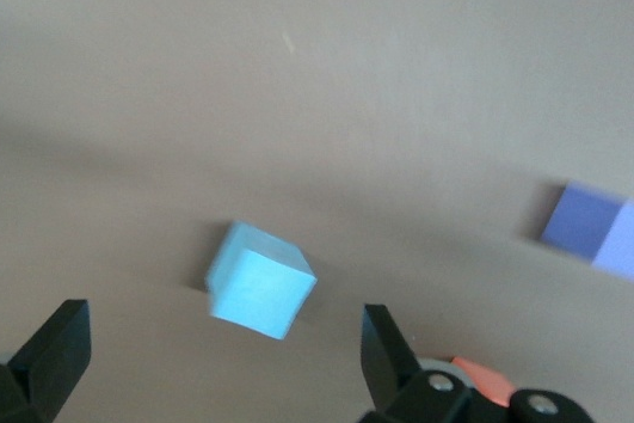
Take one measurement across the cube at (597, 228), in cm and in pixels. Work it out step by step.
Actual size ~ 5.9 cm
Edge pixels: (587, 259), (609, 195)
Size in the image = sqrt((609 - 587)**2 + (259 - 195)**2) = 68 px
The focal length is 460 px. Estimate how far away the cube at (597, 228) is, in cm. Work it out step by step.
Depth = focal length * actual size / size in the image = 460 * 5.9 / 68 = 39.9 cm
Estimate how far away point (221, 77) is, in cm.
36.6
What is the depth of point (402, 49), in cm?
38.3
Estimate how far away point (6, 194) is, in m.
0.36
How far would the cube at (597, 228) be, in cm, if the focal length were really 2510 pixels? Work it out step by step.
Depth = focal length * actual size / size in the image = 2510 * 5.9 / 68 = 217.8 cm
